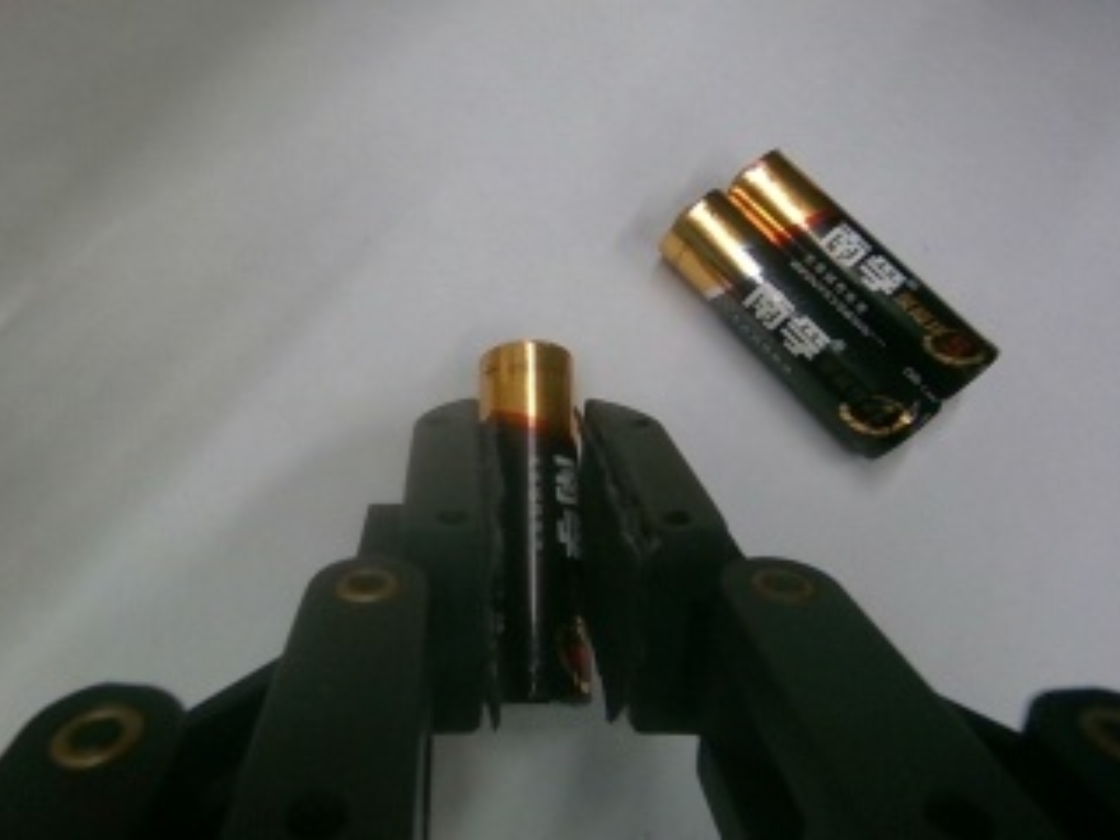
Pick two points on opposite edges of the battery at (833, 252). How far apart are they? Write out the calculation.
Real size ≈ 4.9 cm
Edges: (745, 172), (972, 380)
Size in the image = √((972 − 745)² + (380 − 172)²) = 308 px
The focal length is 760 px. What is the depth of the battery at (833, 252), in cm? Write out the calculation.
Depth = focal length × real size ÷ size in the image = 760 × 4.9 ÷ 308 = 12.1 cm
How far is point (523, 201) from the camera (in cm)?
13.6
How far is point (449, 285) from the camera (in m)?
0.128
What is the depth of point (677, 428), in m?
0.123
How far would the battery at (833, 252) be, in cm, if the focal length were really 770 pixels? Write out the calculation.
Depth = focal length × real size ÷ size in the image = 770 × 4.9 ÷ 308 = 12.3 cm
